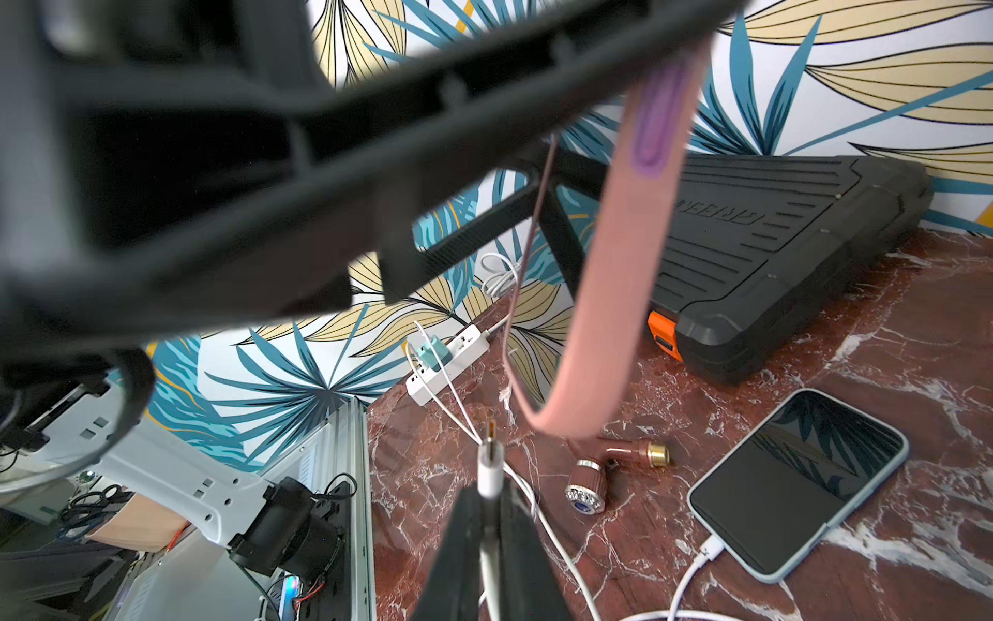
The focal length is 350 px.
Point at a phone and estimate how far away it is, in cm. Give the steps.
Location: (818, 456)
Opposite edges: (725, 544), (862, 412)
Apparent span = √((862 - 725)² + (544 - 412)²) = 190 px
True span ≈ 15.1 cm
Depth = focal length × true span / apparent span = 350 × 15.1 / 190 = 27.8 cm
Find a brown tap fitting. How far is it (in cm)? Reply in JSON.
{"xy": [629, 451], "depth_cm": 34.9}
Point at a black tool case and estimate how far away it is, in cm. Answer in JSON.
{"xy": [781, 225], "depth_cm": 36.4}
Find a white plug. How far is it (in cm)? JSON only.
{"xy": [467, 345], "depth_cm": 61.1}
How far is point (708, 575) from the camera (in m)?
0.273
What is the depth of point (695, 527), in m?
0.297
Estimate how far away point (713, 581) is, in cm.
26.9
